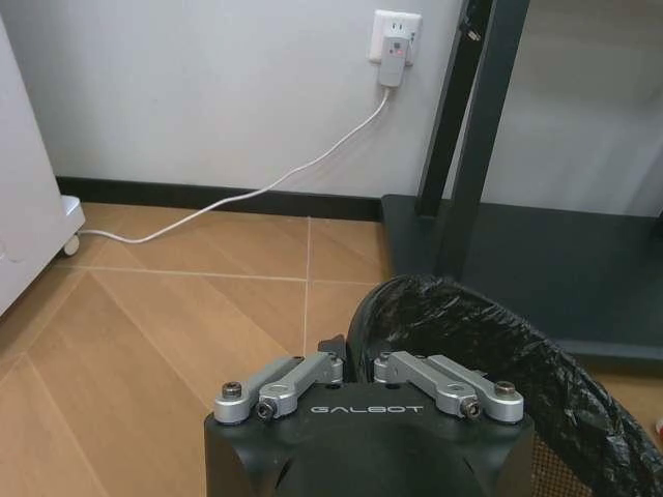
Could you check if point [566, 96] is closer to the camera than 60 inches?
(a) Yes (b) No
(a)
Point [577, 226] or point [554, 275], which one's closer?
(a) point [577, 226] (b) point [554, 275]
(b)
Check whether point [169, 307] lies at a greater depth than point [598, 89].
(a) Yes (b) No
(b)
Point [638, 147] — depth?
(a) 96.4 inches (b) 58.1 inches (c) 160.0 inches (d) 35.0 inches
(d)
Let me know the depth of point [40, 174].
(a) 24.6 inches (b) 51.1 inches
(a)
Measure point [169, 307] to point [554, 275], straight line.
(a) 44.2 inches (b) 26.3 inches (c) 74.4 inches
(b)
